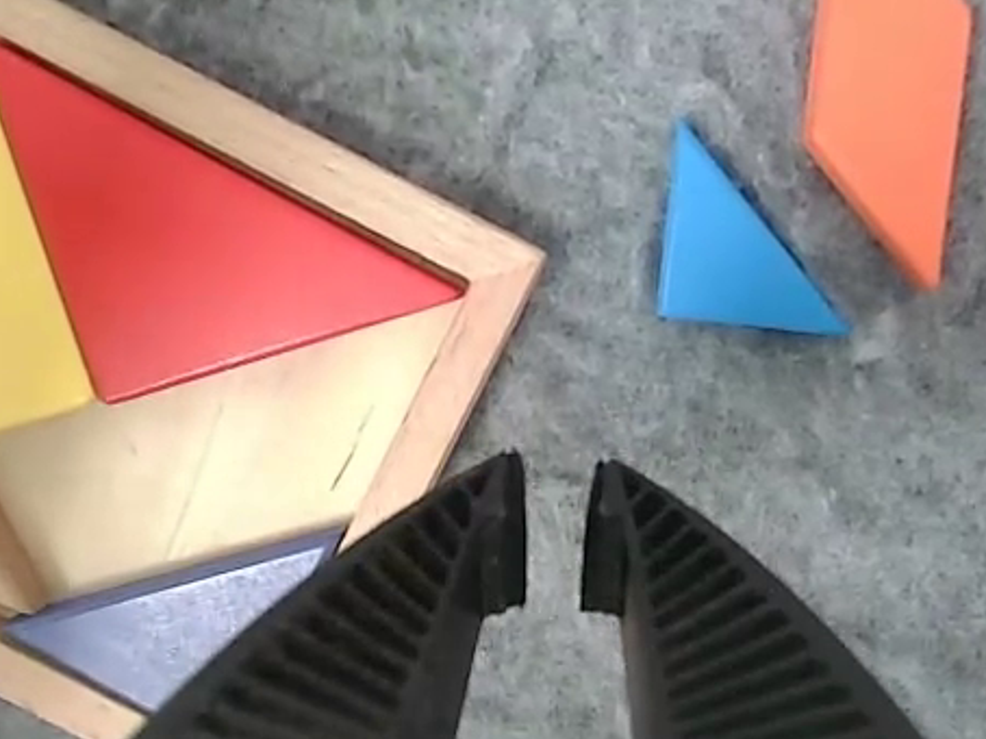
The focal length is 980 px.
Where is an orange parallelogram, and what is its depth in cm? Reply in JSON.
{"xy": [885, 61], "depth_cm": 16.6}
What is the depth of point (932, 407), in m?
0.181
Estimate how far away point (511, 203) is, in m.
0.179
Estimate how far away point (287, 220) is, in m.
0.171
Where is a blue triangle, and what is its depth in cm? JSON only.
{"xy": [732, 259], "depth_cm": 17.1}
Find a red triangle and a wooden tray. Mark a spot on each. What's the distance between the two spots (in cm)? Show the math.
Red triangle: pixel (187, 248), depth ≈ 17.2 cm
Wooden tray: pixel (274, 153), depth ≈ 17.1 cm
Offset in the image plane ≈ 2.3 cm
Depth offset = 17.2 − 17.1 = 0.1 cm
Straight-line distance = √(offset in the image plane² + depth offset²) = √(2.3² + 0.1²) = 2.3 cm
